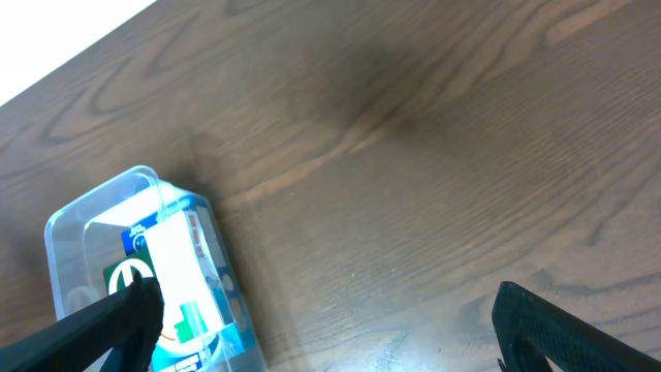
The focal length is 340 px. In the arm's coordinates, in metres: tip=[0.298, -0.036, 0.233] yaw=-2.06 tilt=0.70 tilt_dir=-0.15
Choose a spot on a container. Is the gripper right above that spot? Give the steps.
Container: at (99, 227)
Where the gripper would land: (396, 274)
Error right in the picture ~ -0.303 m
Error up in the picture ~ 0.044 m
Picture right, in the arm's axes = (cos(yaw), sin(yaw)) = (cos(-2.06), sin(-2.06)) = (-0.470, -0.883)
Picture up, in the arm's axes = (-sin(yaw), cos(yaw)) = (0.883, -0.470)
Move = error right * picture right + error up * picture up = -0.303 * (-0.470, -0.883) + 0.044 * (0.883, -0.470) = (0.181, 0.247) m
Target = tip + move = (0.298, -0.036) + (0.181, 0.247) = (0.479, 0.211) m
Distance to move = sqrt(0.181**2 + 0.247**2) = 0.306 m
Lined up (within 0.02 m)? 0.306 >= 0.02, so no
